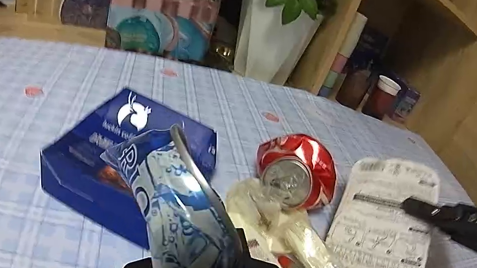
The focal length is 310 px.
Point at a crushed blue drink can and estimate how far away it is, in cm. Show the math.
Pixel: (195, 243)
Edge pixels: (148, 237), (225, 210)
Span in pixels = √((225 - 148)² + (237 - 210)²) = 82 px
Actual span ≈ 2.4 cm
Distance = focal length × actual span / span in pixels = 310 × 2.4 / 82 = 9.1 cm
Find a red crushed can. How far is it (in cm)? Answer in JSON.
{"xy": [295, 166], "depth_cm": 28.4}
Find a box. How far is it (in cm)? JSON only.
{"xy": [152, 21], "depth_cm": 51.5}
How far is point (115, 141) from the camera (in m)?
0.305
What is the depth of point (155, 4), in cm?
49.7
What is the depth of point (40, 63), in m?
0.419
